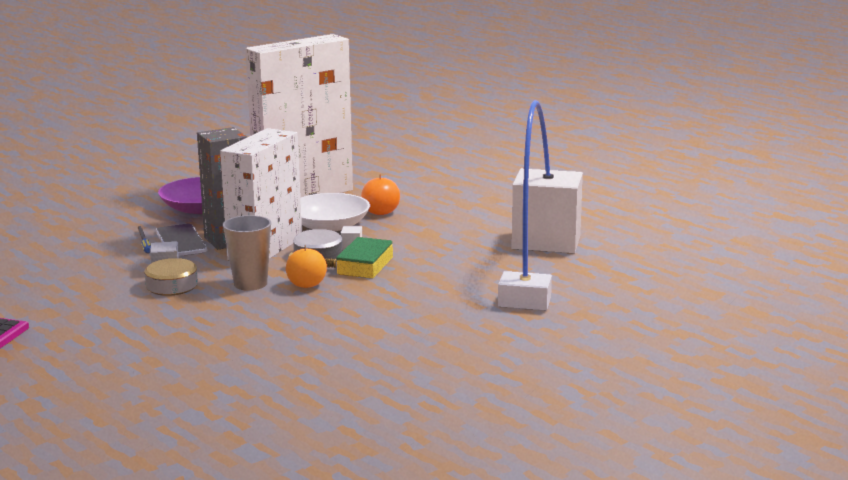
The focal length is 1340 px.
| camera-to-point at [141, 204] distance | 2.60 metres |
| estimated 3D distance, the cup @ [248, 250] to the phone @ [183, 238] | 0.28 metres |
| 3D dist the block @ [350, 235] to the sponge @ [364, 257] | 0.12 metres |
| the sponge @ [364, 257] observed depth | 2.24 metres |
